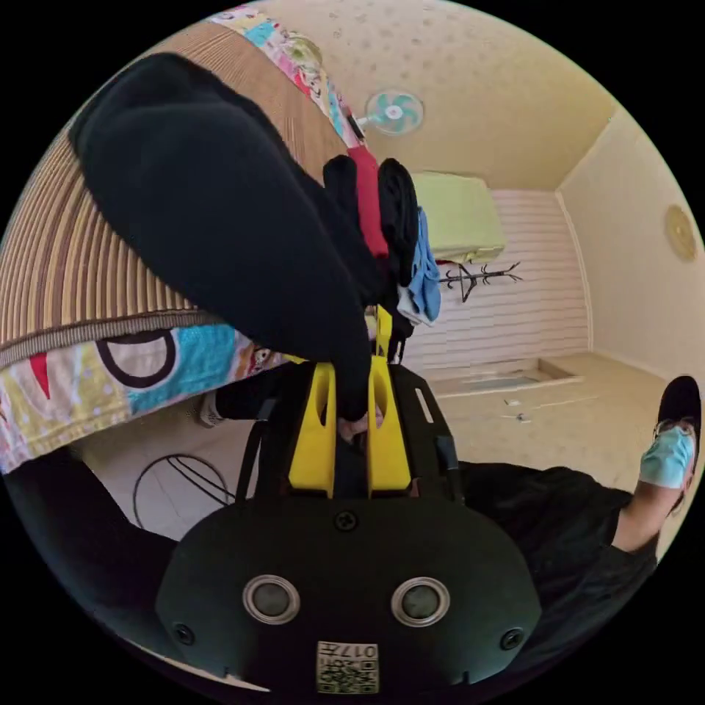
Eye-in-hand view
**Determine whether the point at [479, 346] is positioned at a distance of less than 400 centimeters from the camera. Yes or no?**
Yes.

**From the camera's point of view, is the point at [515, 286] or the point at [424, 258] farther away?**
point at [515, 286]

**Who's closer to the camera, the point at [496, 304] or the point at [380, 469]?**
point at [380, 469]

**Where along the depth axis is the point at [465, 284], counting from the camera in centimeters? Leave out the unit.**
180

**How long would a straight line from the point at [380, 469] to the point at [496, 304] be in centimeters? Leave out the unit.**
240

